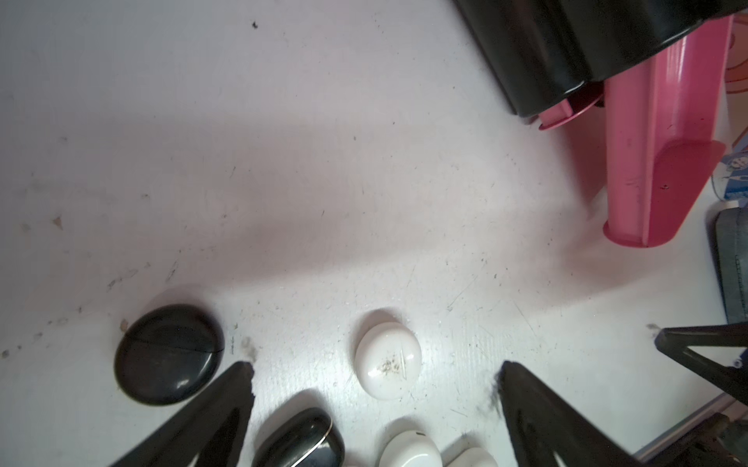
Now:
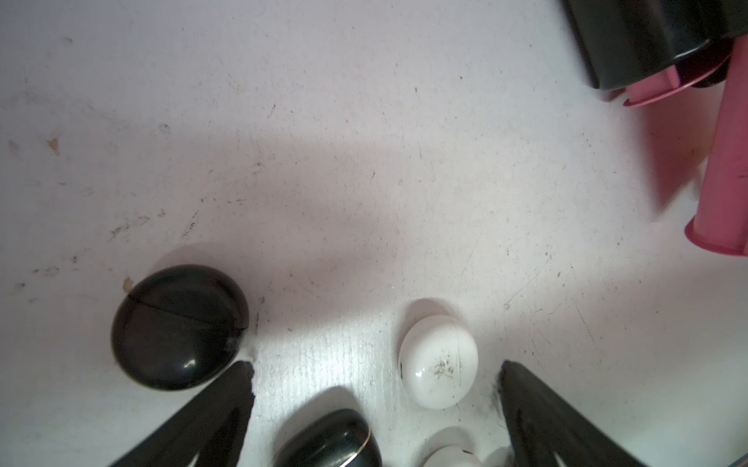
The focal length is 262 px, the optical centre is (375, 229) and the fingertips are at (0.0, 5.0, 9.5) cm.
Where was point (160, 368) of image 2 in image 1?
[155, 388]
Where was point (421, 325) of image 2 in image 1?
[371, 332]
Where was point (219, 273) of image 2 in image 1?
[197, 308]
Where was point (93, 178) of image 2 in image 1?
[91, 244]
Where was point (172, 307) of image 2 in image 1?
[161, 340]
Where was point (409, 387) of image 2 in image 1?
[364, 384]
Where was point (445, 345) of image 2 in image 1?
[390, 347]
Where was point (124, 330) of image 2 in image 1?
[124, 361]
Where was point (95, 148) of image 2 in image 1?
[90, 220]
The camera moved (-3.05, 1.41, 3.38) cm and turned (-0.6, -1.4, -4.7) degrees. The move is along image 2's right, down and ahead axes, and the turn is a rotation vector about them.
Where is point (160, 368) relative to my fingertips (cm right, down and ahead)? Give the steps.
Match in image 1: (155, 388)
Lens distortion: small
With the camera's turn undone = (155, 388) rotated by (0.6, 1.4, 4.7) degrees = (155, 363)
Disparity in x = 155 - 160 = -5 px, too small to triangulate
Depth by eye ≈ 10.6 cm
Right of the camera ≈ -8.7 cm
Down from the camera ≈ 5.3 cm
Offset = (right, down, depth) - fingertips = (-8.7, 5.3, 10.6) - (0.0, 5.0, 9.5) = (-8.7, 0.3, 1.1) cm
Between the fingers? no
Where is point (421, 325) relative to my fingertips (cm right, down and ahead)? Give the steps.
Match in image 1: (371, 332)
Lens distortion: small
With the camera's turn undone = (371, 332) rotated by (0.6, 1.4, 4.7) degrees = (369, 328)
Disparity in x = 369 - 421 = -52 px
Pixels from centre = 369 - 375 = -6 px
Depth = (focal length * move right - pixels from centre * move ahead) / disparity = (262 * (-3.05) - (-6) * 3.38) / (-52) = (-799.1 - (-20.28)) / (-52) = -778.82 / (-52) = 15.0 cm
Right of the camera ≈ 2.7 cm
Down from the camera ≈ 5.1 cm
Offset = (right, down, depth) - fingertips = (2.7, 5.1, 15.0) - (0.0, 5.0, 9.5) = (2.7, 0.1, 5.5) cm
Between the fingers? no
